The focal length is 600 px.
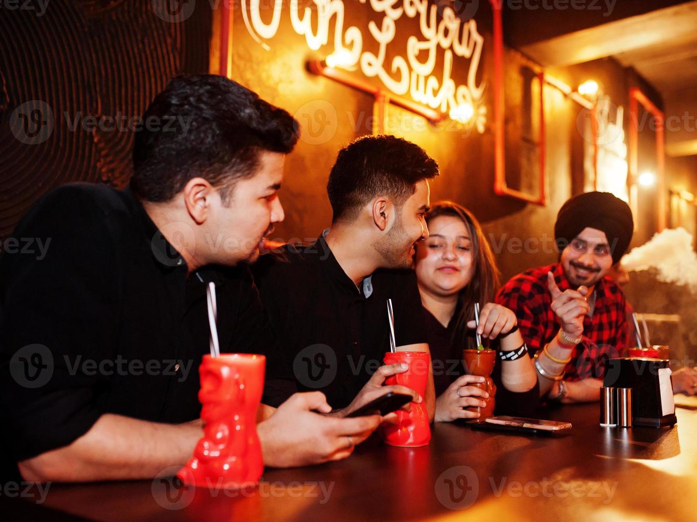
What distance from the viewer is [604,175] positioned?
597 cm

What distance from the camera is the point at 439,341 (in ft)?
7.02

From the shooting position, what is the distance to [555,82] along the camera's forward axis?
521 centimetres

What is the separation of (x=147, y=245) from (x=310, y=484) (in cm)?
55

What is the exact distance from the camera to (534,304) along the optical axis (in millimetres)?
2481

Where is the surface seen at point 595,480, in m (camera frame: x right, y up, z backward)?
(0.41, -0.37, -1.01)

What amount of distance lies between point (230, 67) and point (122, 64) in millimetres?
473

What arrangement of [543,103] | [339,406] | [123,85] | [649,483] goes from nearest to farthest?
[649,483]
[339,406]
[123,85]
[543,103]

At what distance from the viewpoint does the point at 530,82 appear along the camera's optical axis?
15.8ft

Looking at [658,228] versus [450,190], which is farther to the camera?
[658,228]

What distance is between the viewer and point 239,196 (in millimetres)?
1194

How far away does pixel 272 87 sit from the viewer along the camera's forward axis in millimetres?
2627

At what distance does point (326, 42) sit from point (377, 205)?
1491mm

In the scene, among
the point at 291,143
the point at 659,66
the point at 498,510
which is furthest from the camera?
the point at 659,66

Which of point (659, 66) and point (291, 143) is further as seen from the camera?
point (659, 66)

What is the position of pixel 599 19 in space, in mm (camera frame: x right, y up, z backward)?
(1793, 1722, -4304)

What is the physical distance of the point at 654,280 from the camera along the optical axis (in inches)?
272

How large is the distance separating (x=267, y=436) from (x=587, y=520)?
1.64 ft

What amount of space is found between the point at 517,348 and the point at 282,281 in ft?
2.47

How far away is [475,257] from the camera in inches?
89.2

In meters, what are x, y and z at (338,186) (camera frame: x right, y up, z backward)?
(-0.03, 0.23, -1.85)

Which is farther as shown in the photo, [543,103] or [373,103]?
[543,103]

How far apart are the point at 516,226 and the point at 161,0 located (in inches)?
126
